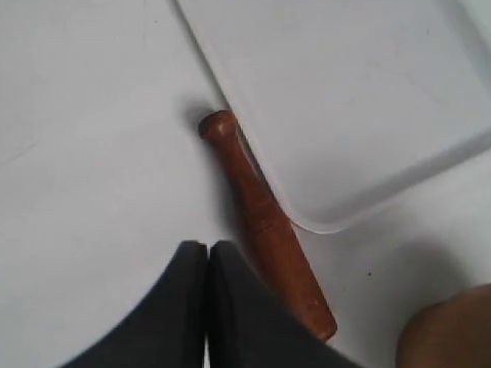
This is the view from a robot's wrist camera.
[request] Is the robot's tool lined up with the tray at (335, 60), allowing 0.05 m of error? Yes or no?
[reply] no
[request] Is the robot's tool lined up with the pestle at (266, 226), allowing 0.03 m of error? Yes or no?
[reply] no
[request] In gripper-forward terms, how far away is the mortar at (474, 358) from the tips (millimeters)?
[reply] 87
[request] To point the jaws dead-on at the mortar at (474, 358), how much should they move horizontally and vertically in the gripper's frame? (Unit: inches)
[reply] 4.9 to the right and 3.7 down
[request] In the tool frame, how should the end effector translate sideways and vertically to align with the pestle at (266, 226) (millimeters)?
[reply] 38 to the right and 66 down
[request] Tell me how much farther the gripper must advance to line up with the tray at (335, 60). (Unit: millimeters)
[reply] 261
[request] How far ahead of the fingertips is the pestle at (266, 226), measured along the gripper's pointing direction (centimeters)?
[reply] 16.4
